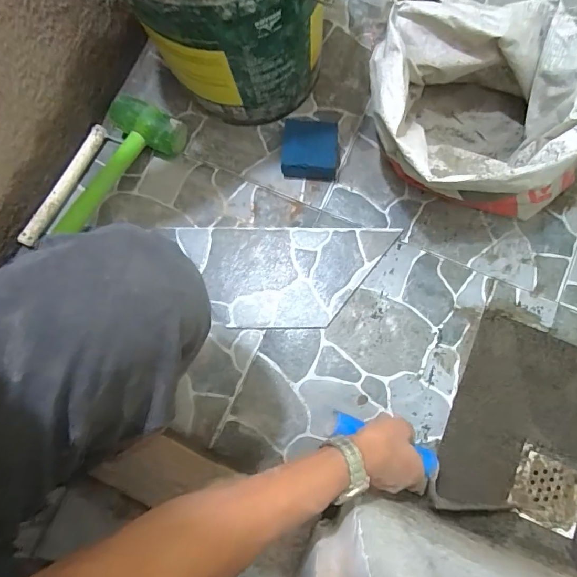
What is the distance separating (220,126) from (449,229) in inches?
16.37

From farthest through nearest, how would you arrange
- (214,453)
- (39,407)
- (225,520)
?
1. (214,453)
2. (225,520)
3. (39,407)

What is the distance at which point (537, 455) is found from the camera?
1.856ft

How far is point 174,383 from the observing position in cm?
33.7

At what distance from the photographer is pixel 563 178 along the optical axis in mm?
602

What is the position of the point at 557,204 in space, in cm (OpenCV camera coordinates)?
(43.1, -13.4, 61.5)

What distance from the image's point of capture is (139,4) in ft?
1.529

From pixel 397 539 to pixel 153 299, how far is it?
31.2 centimetres

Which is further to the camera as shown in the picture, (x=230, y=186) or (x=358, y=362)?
(x=230, y=186)

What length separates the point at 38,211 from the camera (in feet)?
2.233

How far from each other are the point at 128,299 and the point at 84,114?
1.765 feet

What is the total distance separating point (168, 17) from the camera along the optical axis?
46.1cm

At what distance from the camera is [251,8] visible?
44.0cm

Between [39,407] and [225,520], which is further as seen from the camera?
[225,520]

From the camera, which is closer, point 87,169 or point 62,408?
point 62,408

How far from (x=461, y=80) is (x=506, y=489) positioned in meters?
0.619

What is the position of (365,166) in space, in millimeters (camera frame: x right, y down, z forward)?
(132, -206, 682)

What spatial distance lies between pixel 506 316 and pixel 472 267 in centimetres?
9.1

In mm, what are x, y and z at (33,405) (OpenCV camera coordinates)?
(-172, 80, 303)

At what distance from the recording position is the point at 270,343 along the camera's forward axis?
62.7cm

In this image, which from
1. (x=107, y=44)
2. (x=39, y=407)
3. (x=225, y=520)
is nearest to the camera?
(x=39, y=407)

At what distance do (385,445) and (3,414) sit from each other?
0.325 m

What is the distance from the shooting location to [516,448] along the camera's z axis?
569 millimetres
